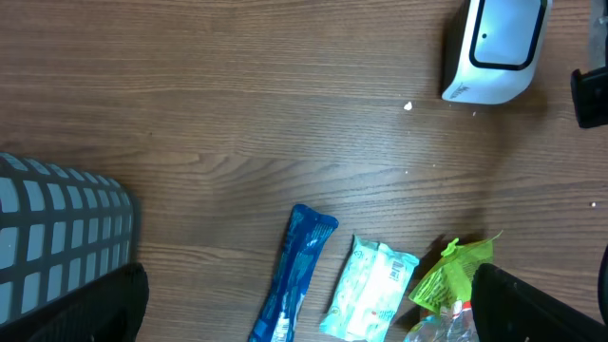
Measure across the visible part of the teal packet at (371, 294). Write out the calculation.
Physical size ≈ 7.5 cm
Edge pixels: (339, 282), (398, 305)
Size in the image = √((398 - 339)² + (305 - 282)²) = 63 px
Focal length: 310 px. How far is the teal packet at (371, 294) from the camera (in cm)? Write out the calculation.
Depth = focal length × physical size / size in the image = 310 × 7.5 / 63 = 36.9 cm
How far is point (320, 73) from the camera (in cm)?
42.2
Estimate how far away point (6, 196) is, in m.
0.200
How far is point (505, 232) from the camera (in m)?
0.404
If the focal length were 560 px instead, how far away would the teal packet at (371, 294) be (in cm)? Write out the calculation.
Depth = focal length × physical size / size in the image = 560 × 7.5 / 63 = 66.7 cm
